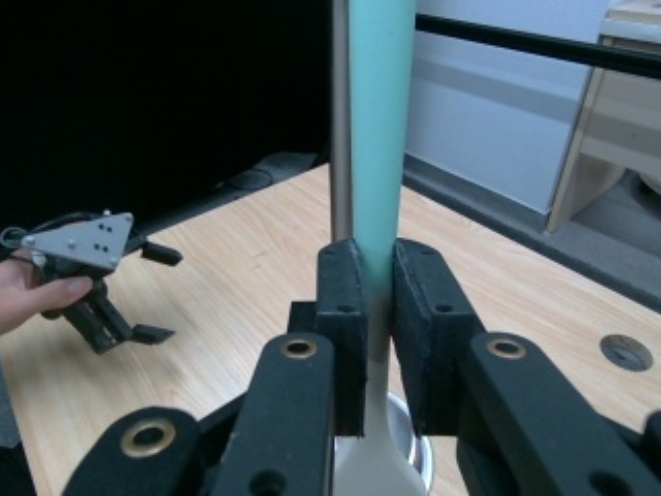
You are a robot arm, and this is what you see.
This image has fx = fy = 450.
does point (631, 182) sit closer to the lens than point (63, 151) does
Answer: No.
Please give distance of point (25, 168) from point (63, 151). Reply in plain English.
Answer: The real-world distance between point (25, 168) and point (63, 151) is approximately 0.094 m.
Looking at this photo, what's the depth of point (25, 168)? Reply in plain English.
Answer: The distance from the camera to point (25, 168) is 1.113 m.
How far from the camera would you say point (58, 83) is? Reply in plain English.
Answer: The distance from the camera to point (58, 83) comes out to 1.073 m.
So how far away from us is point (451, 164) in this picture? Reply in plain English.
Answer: The distance from the camera to point (451, 164) is 1.834 m.
